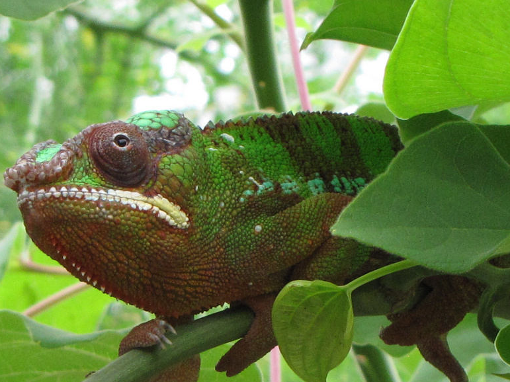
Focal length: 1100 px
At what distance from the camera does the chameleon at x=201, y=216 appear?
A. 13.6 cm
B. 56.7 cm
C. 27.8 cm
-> C
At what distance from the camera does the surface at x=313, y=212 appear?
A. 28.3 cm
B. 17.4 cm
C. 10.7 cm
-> A
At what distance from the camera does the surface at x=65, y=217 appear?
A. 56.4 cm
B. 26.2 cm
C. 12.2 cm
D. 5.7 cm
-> B
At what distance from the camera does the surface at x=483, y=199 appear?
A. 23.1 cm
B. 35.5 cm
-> A
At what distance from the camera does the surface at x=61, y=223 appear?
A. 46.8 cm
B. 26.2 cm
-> B
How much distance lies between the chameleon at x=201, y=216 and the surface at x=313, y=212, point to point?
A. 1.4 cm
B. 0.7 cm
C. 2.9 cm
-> C
